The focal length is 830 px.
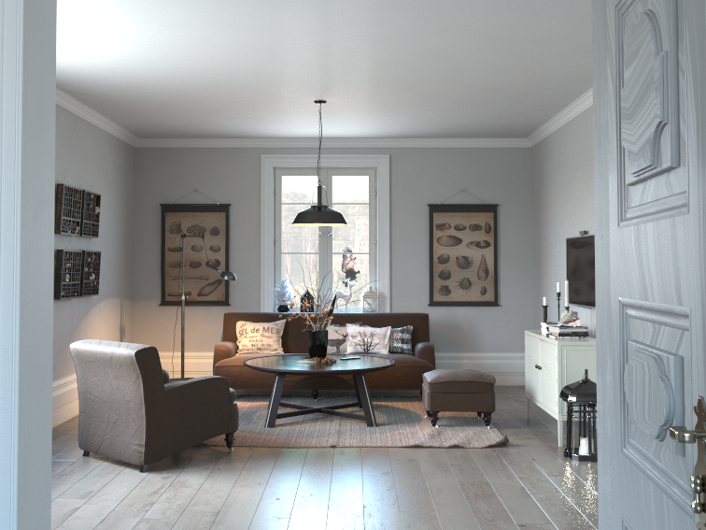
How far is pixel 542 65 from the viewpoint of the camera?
5.90 metres

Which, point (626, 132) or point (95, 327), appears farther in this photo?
point (95, 327)

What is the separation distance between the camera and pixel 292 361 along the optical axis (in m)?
7.14

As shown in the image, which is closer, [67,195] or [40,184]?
[40,184]

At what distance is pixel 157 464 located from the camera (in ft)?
17.9

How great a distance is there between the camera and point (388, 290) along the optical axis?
9.18 m

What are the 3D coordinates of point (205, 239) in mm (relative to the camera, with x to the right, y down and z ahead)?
(-1638, -280, 9187)

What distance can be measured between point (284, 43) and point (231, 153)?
405 cm

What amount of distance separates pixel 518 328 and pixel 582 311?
198 cm

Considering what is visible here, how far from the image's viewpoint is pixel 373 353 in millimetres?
8294

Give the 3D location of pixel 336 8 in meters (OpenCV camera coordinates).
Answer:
(-0.09, -1.40, 4.59)

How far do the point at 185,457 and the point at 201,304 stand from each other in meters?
3.69

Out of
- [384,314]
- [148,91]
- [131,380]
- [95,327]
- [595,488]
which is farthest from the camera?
[384,314]

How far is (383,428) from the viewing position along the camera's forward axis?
6.62m

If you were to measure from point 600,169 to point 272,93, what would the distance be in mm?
4952

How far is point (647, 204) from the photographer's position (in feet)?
5.67

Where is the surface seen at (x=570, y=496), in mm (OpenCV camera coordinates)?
(1235, 1318, 4704)

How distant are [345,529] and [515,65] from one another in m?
3.46

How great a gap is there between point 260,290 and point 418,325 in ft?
6.13

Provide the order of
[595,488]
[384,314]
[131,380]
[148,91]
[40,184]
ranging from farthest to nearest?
[384,314], [148,91], [131,380], [595,488], [40,184]

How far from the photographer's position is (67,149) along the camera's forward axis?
23.2 feet

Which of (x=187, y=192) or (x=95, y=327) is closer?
(x=95, y=327)

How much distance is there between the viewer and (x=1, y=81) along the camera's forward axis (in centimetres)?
199
